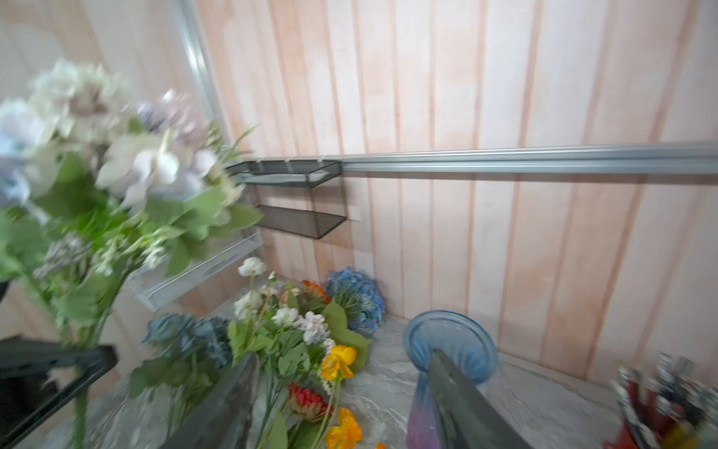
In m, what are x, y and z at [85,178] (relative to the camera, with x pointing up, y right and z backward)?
(0.024, -0.155, -0.151)

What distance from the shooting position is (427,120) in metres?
0.464

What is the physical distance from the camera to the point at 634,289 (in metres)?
0.381

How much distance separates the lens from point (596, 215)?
1.234 feet

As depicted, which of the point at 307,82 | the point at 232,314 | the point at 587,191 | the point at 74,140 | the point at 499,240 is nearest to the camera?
the point at 74,140

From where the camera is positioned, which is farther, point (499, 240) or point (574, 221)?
point (499, 240)

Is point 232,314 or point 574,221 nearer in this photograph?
point 574,221

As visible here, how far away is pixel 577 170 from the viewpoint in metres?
0.334

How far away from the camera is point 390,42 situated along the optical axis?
1.485 feet

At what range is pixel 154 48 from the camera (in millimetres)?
644

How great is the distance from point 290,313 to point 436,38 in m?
0.547

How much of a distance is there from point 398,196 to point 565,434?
0.449 metres

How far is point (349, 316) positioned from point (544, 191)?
46.6 cm

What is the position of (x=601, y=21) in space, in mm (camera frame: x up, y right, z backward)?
(229, 323, -310)

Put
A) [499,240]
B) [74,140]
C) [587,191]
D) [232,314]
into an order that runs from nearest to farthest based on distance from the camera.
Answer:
1. [74,140]
2. [587,191]
3. [499,240]
4. [232,314]

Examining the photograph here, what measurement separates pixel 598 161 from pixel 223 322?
0.739 meters

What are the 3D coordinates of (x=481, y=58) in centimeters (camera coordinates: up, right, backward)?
(23.5, 21.8, -38.9)

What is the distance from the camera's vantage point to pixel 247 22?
23.65 inches

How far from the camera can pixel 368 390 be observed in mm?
486

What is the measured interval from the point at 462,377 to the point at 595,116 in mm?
445

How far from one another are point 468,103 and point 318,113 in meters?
0.322

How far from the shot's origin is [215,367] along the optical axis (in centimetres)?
50.8

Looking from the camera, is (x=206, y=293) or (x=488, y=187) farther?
(x=206, y=293)
